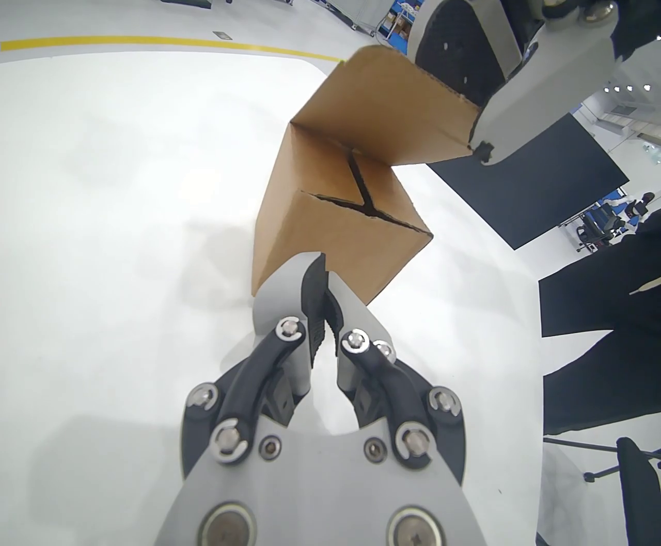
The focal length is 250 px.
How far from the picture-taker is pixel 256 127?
273 millimetres

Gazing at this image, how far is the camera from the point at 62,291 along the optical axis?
0.400 feet

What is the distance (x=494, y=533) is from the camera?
158 mm

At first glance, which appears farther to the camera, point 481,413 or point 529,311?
point 529,311

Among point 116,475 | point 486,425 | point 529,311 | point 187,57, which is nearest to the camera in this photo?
point 116,475

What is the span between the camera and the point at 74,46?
1.104 m

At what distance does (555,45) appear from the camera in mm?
65

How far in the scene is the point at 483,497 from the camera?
0.169 m

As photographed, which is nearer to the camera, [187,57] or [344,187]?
[344,187]

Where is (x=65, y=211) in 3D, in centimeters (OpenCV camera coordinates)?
(-15.8, -4.0, 14.2)

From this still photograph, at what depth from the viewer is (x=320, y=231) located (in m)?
0.119

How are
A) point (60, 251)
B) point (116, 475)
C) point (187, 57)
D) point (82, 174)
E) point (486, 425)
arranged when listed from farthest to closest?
point (187, 57)
point (486, 425)
point (82, 174)
point (60, 251)
point (116, 475)

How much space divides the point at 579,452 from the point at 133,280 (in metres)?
2.287

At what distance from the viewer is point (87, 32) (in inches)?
47.23

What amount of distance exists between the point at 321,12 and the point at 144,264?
6.160 metres

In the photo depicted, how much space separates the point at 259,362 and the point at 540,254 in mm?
3861

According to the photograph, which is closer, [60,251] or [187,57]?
[60,251]

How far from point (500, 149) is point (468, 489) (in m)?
0.220

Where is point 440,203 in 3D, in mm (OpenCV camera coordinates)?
(188, -116, 388)

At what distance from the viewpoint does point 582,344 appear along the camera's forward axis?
6.976ft

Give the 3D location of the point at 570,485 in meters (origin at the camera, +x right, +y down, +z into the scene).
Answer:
(1.321, 1.114, 1.134)

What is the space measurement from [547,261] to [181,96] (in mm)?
3827

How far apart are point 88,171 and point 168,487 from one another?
0.200 m
